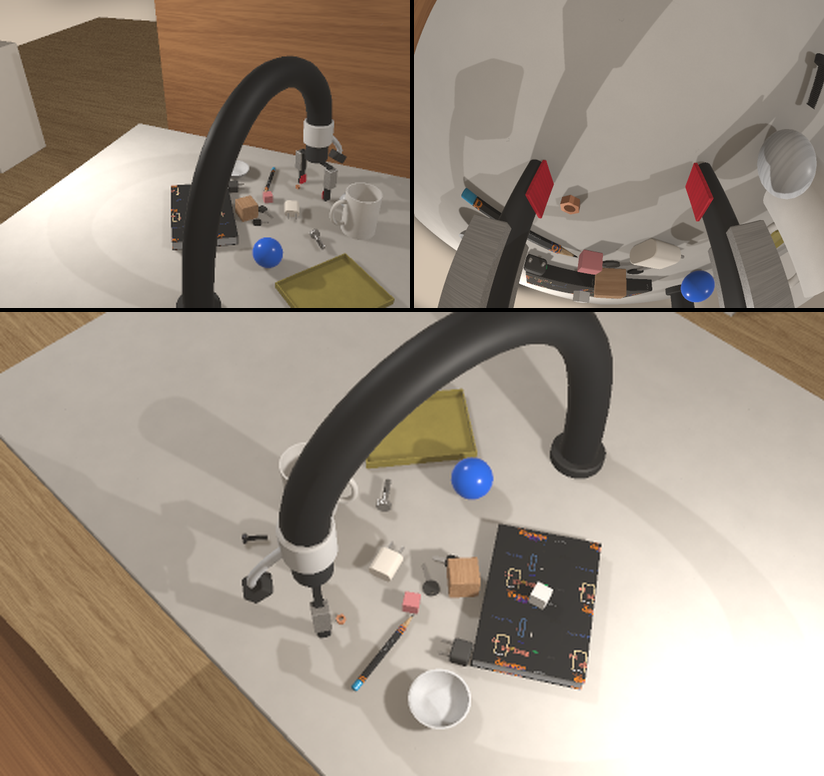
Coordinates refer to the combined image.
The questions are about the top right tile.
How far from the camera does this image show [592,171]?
0.325ft

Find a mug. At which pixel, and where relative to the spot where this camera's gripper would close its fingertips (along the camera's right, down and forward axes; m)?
(790,227), offset (0.137, 0.047, -0.020)

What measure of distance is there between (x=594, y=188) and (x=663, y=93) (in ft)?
0.230

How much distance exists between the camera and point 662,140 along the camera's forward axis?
0.087 meters

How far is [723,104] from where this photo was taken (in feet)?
0.241

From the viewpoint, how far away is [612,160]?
0.309 feet

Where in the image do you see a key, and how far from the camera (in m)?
[614, 264], 0.193 m

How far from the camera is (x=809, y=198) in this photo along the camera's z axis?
0.068 meters

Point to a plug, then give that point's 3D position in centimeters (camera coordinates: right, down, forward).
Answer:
(654,254), at (3.3, 9.1, 13.5)

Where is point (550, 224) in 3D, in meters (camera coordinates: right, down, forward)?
(-0.062, 0.063, 0.138)

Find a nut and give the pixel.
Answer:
(570, 201)

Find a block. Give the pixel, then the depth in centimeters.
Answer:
(590, 261), 16.0 centimeters

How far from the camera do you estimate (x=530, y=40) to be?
0.184ft

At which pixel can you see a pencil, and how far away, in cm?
(496, 215), 12.5 cm

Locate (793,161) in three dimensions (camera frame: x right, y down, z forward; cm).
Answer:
(8.8, 0.4, 5.4)

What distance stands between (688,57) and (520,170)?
11.4 cm

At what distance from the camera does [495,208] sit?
5.08 inches

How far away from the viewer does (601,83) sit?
0.228ft
